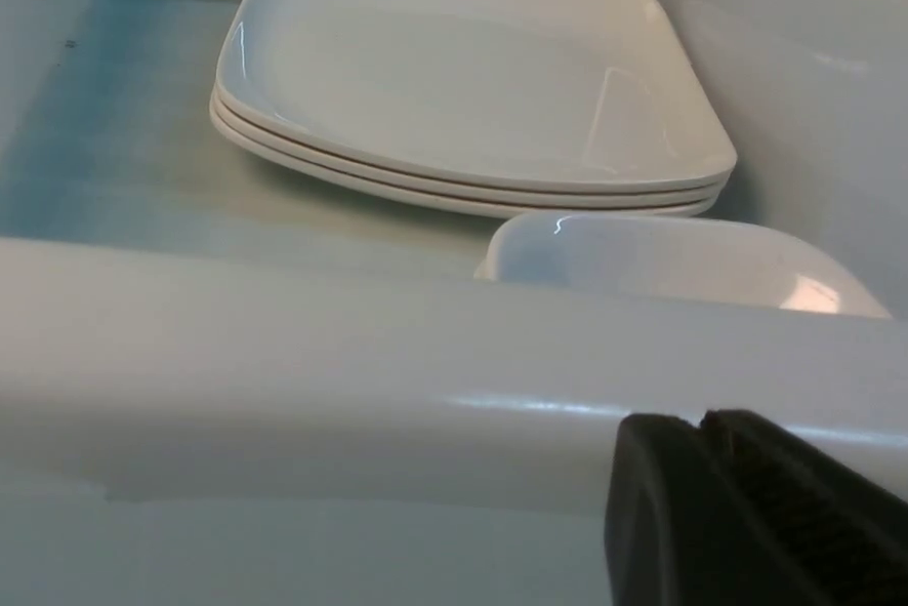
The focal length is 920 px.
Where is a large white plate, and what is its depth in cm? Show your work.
Location: (505, 81)
Opposite edges: (228, 39), (710, 105)
Size in the image = sqrt((710 - 228)**2 + (105 - 39)**2) = 486 px
Physical size ~ 23.9 cm
Depth = focal length * physical size / size in the image = 920 * 23.9 / 486 = 45.2 cm
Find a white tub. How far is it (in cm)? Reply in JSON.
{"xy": [27, 419], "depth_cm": 12.4}
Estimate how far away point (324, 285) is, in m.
0.135
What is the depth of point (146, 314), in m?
0.129
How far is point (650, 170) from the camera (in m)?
0.405
